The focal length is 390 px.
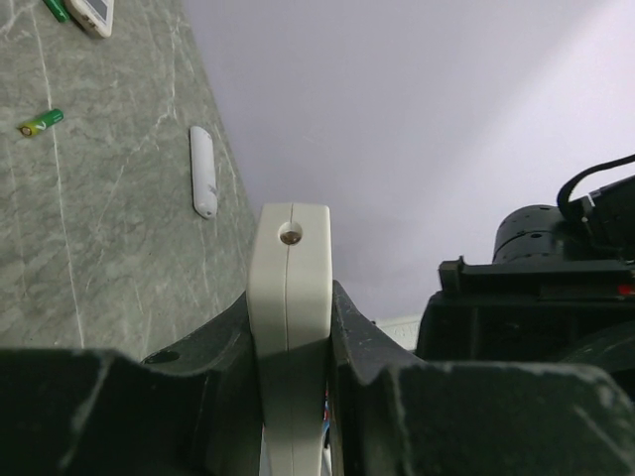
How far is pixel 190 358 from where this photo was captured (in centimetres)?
7.7

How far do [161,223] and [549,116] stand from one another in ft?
2.260

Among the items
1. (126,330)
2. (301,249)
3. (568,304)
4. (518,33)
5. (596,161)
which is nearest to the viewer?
(301,249)

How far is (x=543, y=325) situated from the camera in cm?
16.9

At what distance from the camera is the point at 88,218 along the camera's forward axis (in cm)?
34.6

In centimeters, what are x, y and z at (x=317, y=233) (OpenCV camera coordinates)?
(0.0, -0.2, 9.4)

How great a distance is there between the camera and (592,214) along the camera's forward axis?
0.755 ft

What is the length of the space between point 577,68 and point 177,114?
2.243 feet

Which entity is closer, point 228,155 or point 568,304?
point 568,304

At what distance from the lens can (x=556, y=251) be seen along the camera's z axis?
0.693 feet

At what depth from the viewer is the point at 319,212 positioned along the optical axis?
0.100 meters

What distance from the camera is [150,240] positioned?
427 mm

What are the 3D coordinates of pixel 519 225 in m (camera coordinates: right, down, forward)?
(0.132, -0.010, 0.251)

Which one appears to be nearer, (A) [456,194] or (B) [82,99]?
(B) [82,99]

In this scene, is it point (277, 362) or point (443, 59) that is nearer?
point (277, 362)

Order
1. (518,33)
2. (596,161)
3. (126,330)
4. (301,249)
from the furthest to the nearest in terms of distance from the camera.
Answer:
(596,161) > (518,33) > (126,330) > (301,249)

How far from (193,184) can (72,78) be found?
0.204m

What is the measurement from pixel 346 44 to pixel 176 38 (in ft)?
0.966

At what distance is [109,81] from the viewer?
423 mm

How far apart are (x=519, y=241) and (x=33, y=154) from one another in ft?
1.188

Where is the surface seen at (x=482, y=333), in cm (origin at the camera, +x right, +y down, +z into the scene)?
(7.8, 4.4, 18.1)

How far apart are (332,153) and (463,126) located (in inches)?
9.83

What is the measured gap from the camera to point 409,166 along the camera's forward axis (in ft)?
2.470
